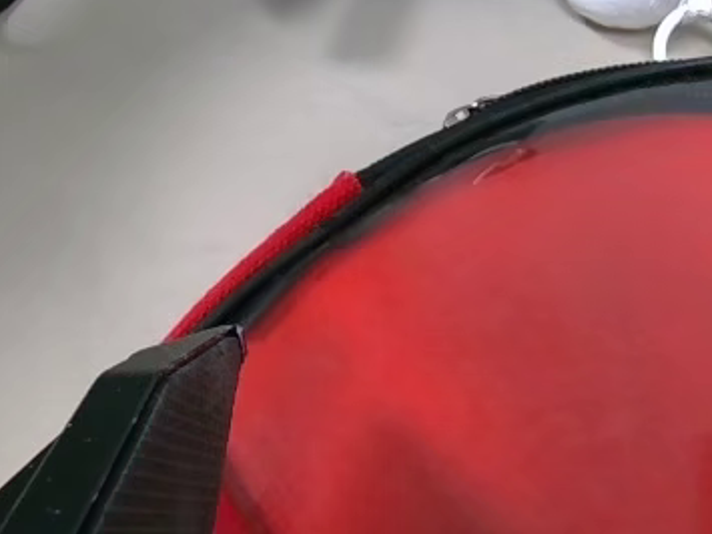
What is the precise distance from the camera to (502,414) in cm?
11.6

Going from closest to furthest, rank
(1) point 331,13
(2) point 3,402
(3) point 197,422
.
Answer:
(3) point 197,422 < (2) point 3,402 < (1) point 331,13

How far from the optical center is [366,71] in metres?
0.20

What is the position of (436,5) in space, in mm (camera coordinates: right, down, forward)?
(22, -72, 217)

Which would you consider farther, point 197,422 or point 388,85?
point 388,85

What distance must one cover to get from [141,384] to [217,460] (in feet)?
0.07

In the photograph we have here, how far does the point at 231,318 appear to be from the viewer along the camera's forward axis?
0.14m

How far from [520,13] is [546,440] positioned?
13.6cm

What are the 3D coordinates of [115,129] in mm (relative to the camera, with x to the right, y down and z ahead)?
(-59, -34, 201)

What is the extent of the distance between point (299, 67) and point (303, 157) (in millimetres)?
32

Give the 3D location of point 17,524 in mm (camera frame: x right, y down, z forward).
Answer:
(-26, 20, 63)

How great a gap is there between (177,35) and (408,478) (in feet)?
0.50

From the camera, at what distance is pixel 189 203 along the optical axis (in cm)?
18.5

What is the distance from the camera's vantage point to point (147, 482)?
0.238 feet

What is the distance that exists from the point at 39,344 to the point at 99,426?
0.338ft

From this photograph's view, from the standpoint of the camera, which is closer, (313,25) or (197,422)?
(197,422)

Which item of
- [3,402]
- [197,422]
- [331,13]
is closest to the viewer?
[197,422]

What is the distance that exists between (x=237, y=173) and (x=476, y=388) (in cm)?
9.2

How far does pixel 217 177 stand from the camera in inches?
7.41

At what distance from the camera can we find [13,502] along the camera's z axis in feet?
0.21

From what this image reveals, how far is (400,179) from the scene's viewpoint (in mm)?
146

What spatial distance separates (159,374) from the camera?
0.261 feet
